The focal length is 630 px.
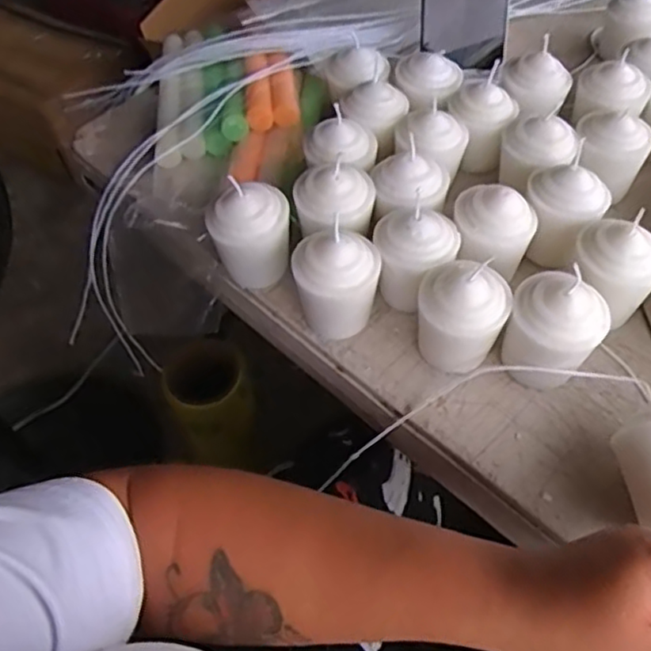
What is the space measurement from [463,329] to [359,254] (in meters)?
0.081

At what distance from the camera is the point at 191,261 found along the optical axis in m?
0.512

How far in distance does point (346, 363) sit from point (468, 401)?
8.7 centimetres

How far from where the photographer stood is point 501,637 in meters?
0.293

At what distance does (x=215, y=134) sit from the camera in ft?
1.778

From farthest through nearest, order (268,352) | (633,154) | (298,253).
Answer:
(268,352) > (633,154) > (298,253)

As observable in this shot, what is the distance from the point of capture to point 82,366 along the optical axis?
1.327 metres

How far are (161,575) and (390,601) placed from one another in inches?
4.45

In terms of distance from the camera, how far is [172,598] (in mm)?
326

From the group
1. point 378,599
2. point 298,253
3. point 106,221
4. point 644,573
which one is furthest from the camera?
point 106,221

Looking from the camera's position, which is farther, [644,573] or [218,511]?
[218,511]

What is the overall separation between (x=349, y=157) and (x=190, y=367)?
0.386m

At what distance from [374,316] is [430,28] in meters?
0.290

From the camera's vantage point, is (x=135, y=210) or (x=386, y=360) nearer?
(x=386, y=360)

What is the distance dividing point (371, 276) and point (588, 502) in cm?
18.6

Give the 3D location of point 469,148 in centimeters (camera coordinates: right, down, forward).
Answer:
(11.9, -14.7, 51.0)

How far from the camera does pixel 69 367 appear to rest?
52.61 inches

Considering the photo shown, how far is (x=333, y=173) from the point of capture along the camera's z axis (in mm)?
437

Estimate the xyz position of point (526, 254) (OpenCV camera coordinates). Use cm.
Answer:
(14.8, -5.3, 46.2)

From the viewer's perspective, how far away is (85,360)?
1.318m

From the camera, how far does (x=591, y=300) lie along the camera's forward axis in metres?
0.376

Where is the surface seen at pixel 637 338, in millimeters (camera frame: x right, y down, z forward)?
(219, 8, 442)

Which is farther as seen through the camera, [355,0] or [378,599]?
[355,0]
